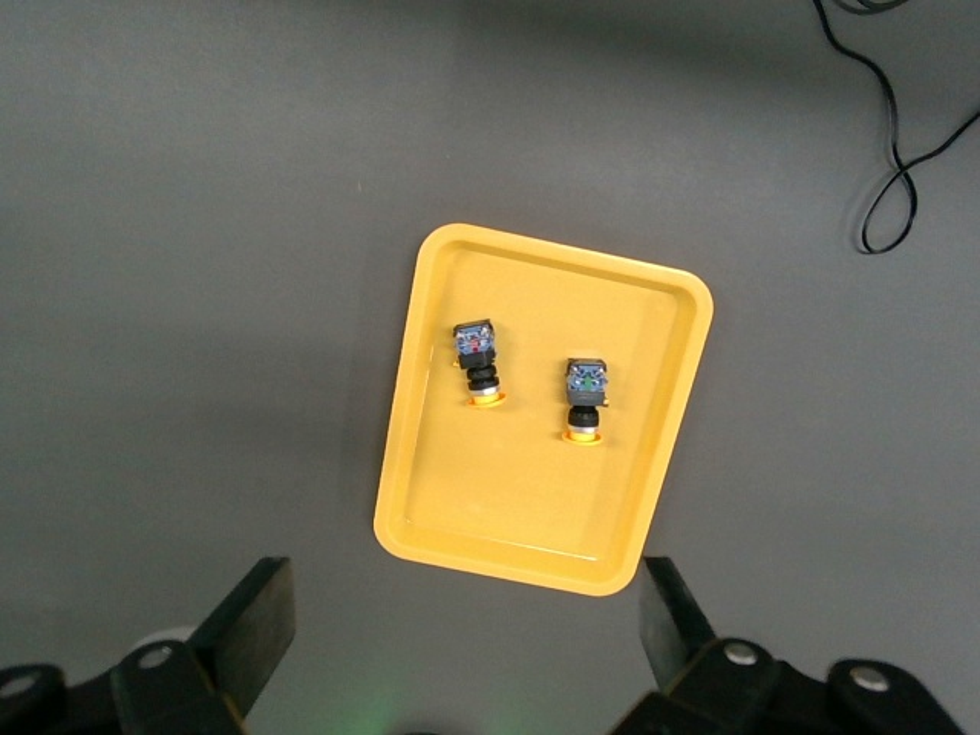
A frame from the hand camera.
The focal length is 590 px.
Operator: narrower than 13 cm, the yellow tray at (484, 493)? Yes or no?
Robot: no
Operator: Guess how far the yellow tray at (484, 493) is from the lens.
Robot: I'd estimate 60.3 cm.
